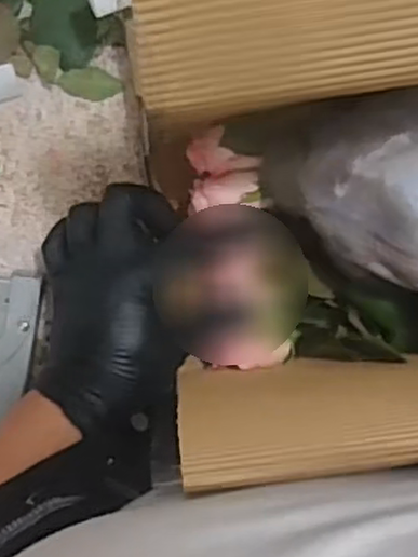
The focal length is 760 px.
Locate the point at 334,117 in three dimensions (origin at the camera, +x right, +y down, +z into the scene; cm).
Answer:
(5.9, -7.6, 37.2)

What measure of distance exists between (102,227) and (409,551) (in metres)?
0.249

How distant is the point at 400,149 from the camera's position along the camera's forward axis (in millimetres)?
347

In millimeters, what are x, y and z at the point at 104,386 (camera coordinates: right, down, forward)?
(-53, 55, 378)

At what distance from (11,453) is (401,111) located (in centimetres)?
24.0

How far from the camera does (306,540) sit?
0.206 metres

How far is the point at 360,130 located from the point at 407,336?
11.3 centimetres

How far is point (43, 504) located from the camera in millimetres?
310

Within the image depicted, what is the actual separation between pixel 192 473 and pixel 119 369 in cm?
10.7

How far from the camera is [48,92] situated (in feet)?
1.480

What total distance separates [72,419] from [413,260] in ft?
0.578

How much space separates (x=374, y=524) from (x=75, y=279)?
0.237 m

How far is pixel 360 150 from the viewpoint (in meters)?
0.354

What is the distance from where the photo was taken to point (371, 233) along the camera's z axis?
355 mm

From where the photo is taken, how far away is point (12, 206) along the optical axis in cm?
45.7

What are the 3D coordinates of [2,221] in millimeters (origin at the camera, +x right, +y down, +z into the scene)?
(-125, -34, 457)

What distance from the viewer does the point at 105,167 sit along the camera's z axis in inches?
18.08

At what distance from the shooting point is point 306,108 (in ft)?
1.275
